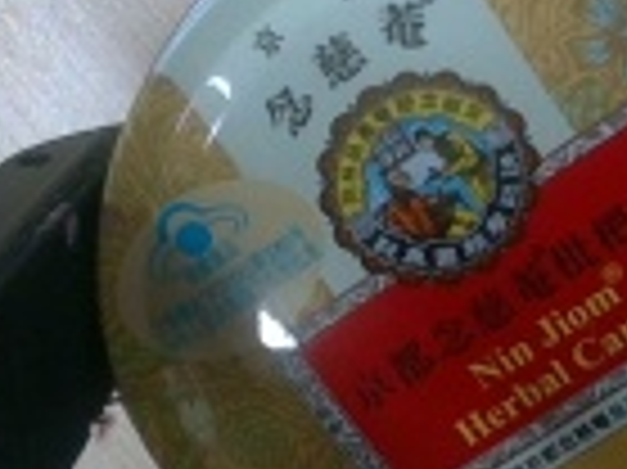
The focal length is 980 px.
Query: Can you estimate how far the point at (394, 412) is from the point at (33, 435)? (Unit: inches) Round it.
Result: approximately 1 inch
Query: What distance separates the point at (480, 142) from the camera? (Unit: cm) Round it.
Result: approximately 8 centimetres
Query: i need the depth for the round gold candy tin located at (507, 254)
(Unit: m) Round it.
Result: approximately 0.08 metres
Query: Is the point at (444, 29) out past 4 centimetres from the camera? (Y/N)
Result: Y
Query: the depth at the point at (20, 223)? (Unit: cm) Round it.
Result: approximately 8 centimetres
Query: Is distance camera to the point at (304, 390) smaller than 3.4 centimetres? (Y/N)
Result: N
